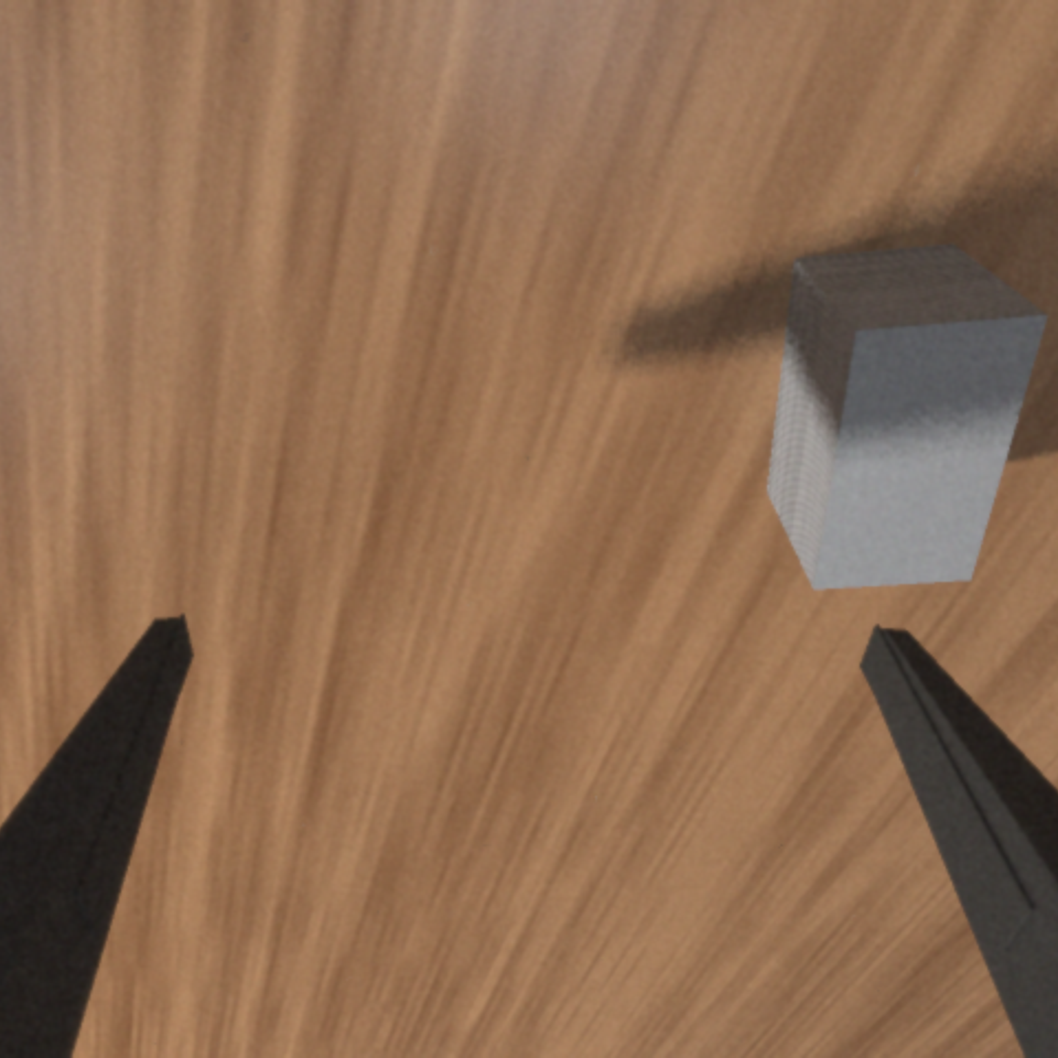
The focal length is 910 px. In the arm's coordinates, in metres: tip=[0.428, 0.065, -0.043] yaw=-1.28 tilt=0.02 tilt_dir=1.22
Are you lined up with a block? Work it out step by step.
Block: pixel (895, 413)
Going straight down, the gripper lands at: (514, 442)
Offset right in the image ≈ 0.053 m
Offset up in the image ≈ 0.024 m
Image right, in the arm's axes = (cos(yaw), sin(yaw)) = (cos(-1.28), sin(-1.28)) = (0.287, -0.958)
Image up, in the arm's axes = (-sin(yaw), cos(yaw)) = (0.958, 0.287)
Move = offset right × image right + offset up × image up = 0.053 × (0.287, -0.958) + 0.024 × (0.958, 0.287) = (0.038, -0.044) m
Target = tip + move = (0.428, 0.065) + (0.038, -0.044) = (0.466, 0.021) m
Length of the move = √(0.038² + (-0.044)²) = 0.058 m
Lined up (within 0.02 m)? 0.058 ≥ 0.02, so no
